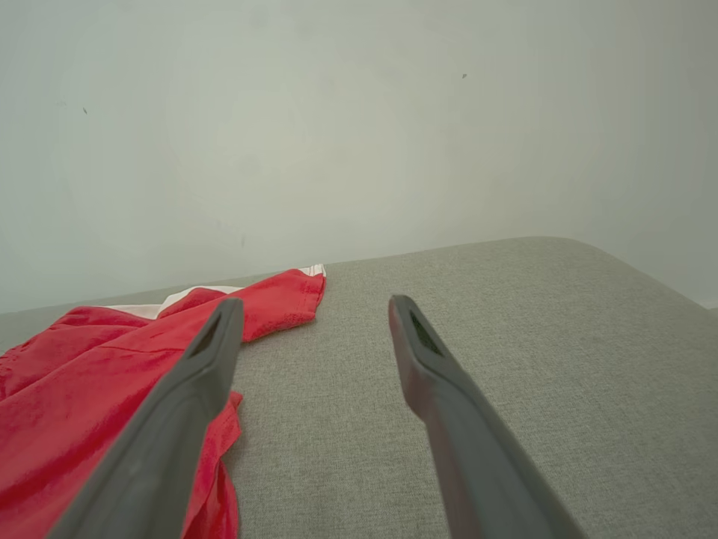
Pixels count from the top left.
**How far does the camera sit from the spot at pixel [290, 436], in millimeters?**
230 mm.

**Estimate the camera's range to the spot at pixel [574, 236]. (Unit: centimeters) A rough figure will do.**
65 cm.

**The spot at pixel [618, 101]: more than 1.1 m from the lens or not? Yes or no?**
No.

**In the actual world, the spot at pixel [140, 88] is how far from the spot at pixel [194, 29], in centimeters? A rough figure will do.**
11 cm.

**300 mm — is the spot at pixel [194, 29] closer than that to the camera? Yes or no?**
No.

